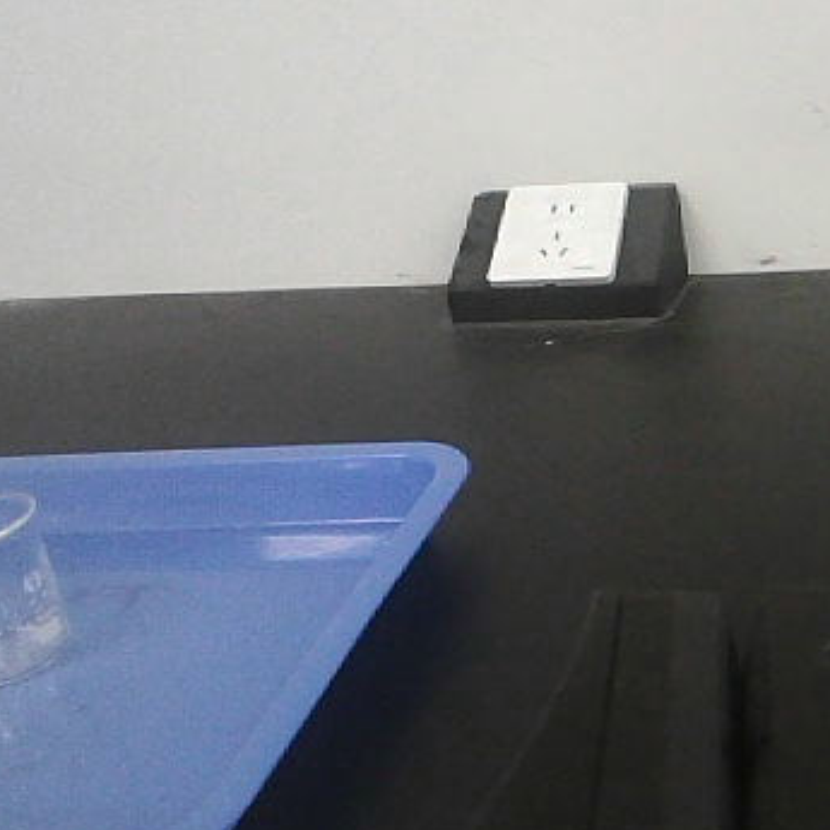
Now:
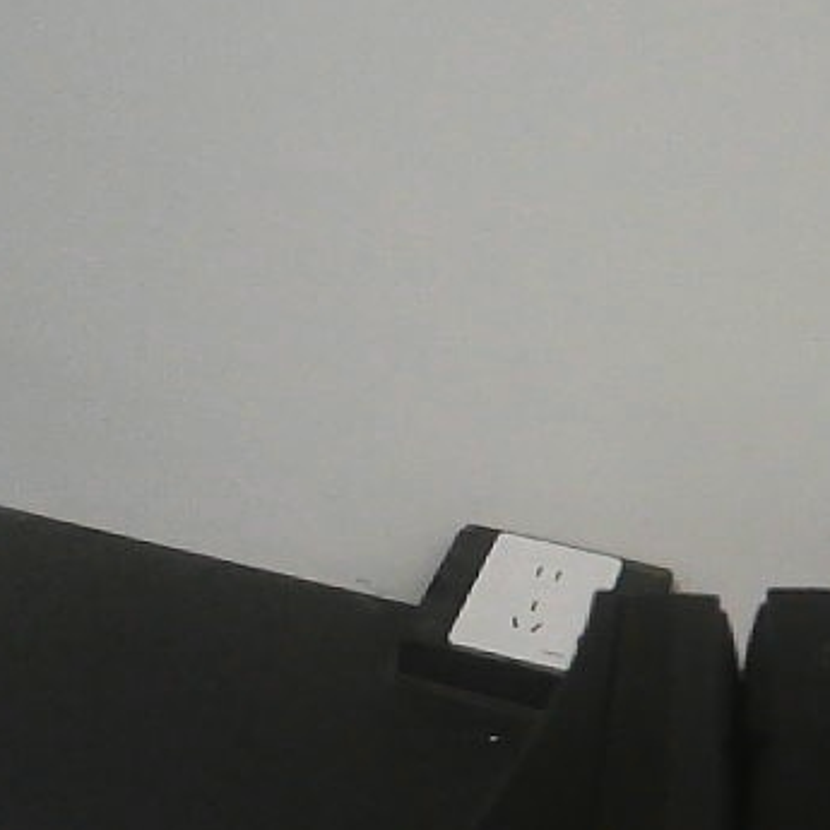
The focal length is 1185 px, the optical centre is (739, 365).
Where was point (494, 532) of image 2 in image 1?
[505, 192]
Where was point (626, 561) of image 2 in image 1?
[632, 185]
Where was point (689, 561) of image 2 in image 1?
[689, 173]
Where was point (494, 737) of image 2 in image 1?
[549, 341]
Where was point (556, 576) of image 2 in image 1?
[571, 208]
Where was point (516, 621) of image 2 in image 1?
[544, 252]
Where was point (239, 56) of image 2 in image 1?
out of view
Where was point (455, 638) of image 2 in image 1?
[494, 277]
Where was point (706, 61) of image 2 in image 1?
out of view
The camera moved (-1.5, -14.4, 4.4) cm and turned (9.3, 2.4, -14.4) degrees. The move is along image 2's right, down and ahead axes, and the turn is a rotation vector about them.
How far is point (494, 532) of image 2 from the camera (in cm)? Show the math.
Same point in image 1: (505, 192)
Lens distortion: small
With the camera's turn undone = (505, 192) rotated by (-9.3, -2.4, 14.4) degrees = (483, 324)
Disparity in y = 324 - 532 = -208 px
Pixels from centre = 324 - 365 = -41 px
Depth = (focal length · move down - pixels from centre · move ahead) / disparity = (1185 · (-14.4) - (-41) · 4.4) / (-208) = (-17064 - (-180.4)) / (-208) = -16883.6 / (-208) = 81.2 cm
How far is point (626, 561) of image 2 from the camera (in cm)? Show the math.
Same point in image 1: (632, 185)
Lens distortion: small
With the camera's turn undone = (632, 185) rotated by (-9.3, -2.4, 14.4) degrees = (608, 350)
Disparity in y = 350 - 561 = -211 px
Pixels from centre = 350 - 365 = -15 px
Depth = (focal length · move down - pixels from centre · move ahead) / disparity = (1185 · (-14.4) - (-15) · 4.4) / (-211) = (-17064 - (-66)) / (-211) = -16998 / (-211) = 80.6 cm
